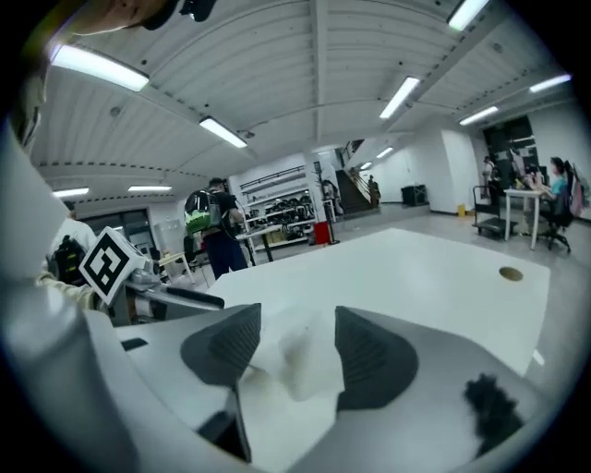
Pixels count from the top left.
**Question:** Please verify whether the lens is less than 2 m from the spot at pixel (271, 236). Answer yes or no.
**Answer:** No

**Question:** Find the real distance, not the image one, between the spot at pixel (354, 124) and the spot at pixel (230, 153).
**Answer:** 3.26 m

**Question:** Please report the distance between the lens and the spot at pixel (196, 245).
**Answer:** 3.69 m

